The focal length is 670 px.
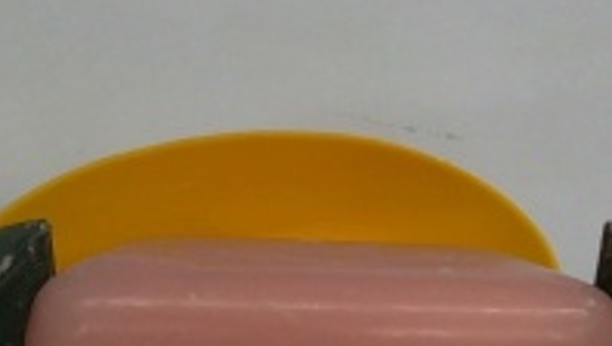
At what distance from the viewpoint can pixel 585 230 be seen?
21.3 centimetres

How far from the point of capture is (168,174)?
0.14 metres

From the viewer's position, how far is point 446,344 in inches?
3.03

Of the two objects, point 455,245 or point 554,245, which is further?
point 554,245

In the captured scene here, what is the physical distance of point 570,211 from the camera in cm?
21.6

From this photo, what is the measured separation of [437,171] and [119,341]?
0.307 feet

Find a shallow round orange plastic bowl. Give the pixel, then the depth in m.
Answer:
(282,193), 0.156 m

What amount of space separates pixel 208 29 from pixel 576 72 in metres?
0.13

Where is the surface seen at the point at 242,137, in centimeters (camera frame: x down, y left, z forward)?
(-0.8, 1.4, 14.7)

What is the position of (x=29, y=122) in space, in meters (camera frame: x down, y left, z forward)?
(-0.016, 0.087, 0.206)

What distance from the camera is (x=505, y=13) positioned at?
255mm

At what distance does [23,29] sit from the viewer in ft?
0.73

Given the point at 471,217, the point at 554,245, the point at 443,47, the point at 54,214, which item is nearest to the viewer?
the point at 54,214

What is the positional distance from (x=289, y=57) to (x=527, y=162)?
86 millimetres

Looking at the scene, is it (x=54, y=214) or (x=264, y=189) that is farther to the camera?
(x=264, y=189)

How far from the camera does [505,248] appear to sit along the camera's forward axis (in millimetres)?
150

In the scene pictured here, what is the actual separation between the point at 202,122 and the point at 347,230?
74 millimetres

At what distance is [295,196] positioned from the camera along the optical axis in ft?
0.51
